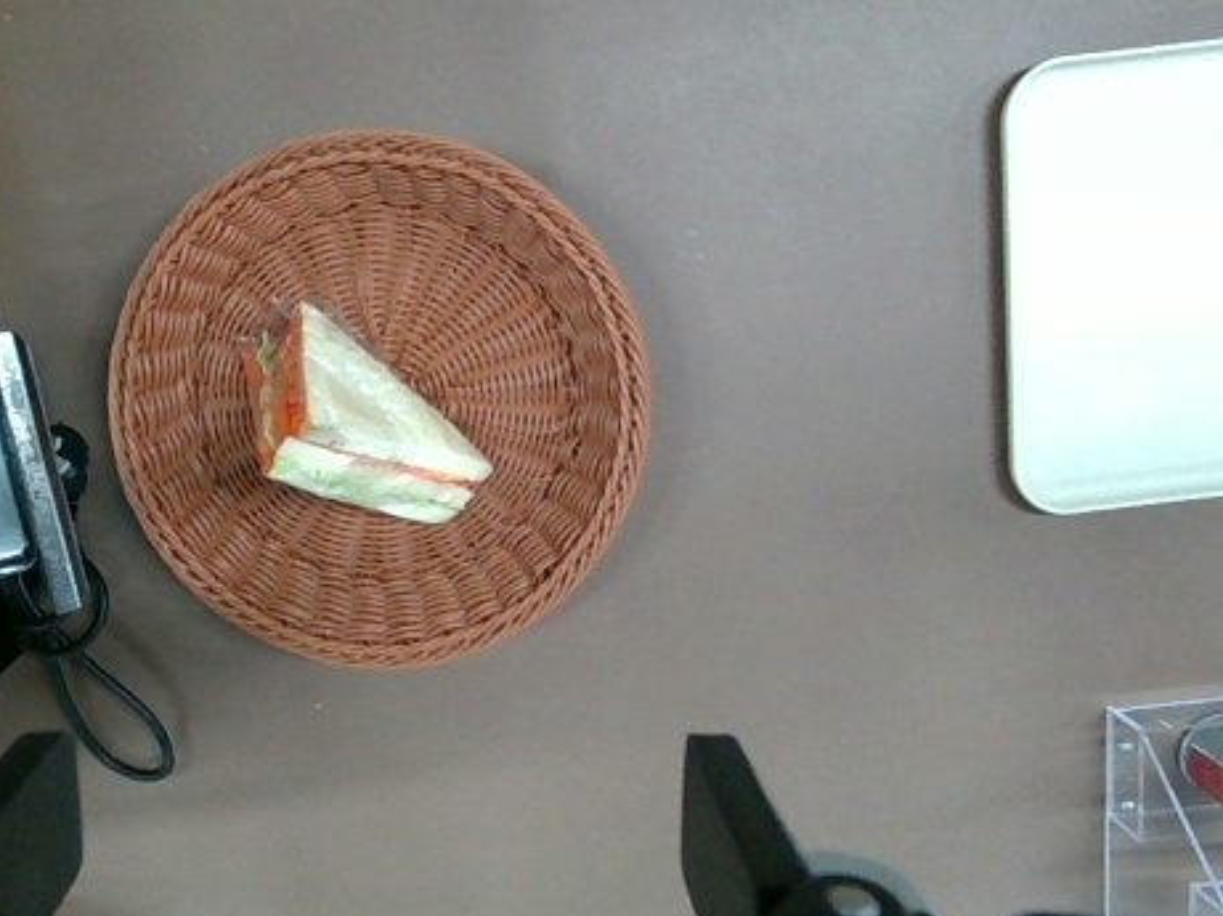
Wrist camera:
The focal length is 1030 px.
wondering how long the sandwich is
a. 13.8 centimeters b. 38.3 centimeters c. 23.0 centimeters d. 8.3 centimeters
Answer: a.
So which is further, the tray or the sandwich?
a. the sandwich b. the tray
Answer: b.
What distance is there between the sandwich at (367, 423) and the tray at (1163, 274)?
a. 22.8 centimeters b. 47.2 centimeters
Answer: b.
